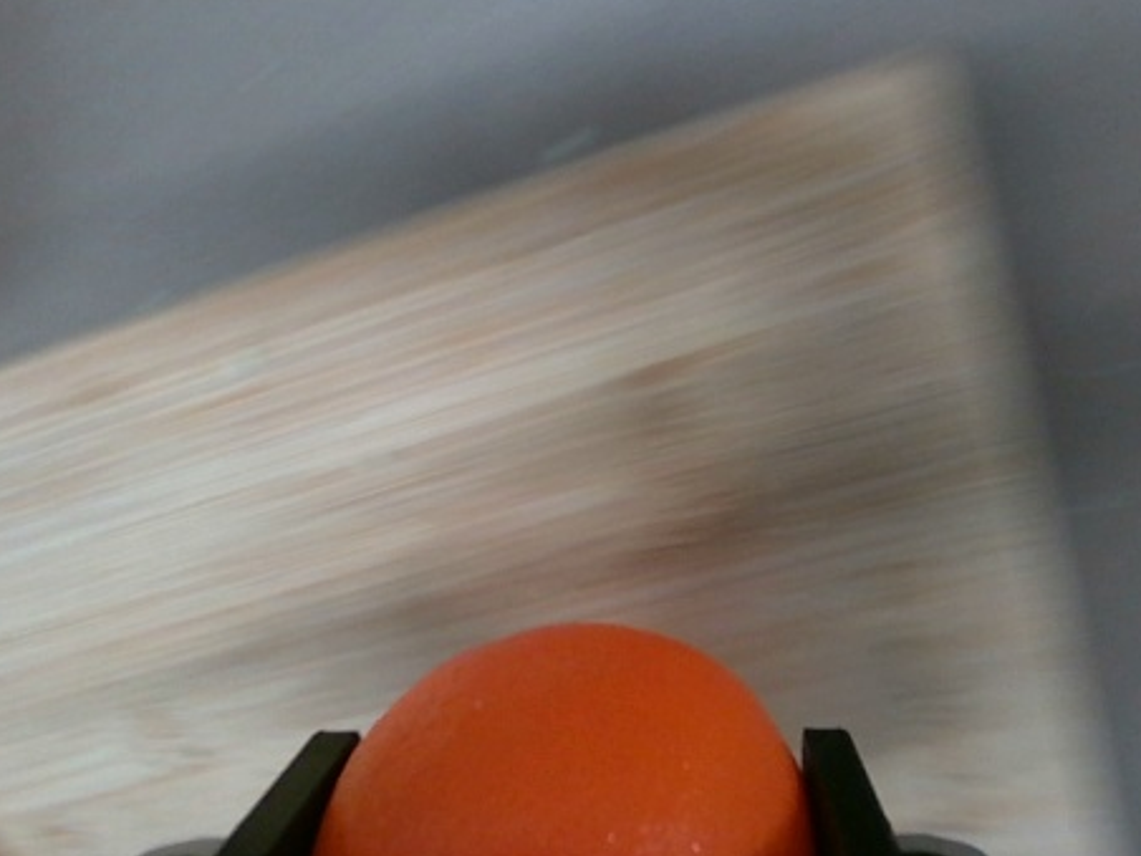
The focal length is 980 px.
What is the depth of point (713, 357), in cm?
16.9
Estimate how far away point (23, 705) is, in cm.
20.0
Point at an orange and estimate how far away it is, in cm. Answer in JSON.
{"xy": [574, 814], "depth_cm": 11.4}
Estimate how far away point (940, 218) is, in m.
0.160
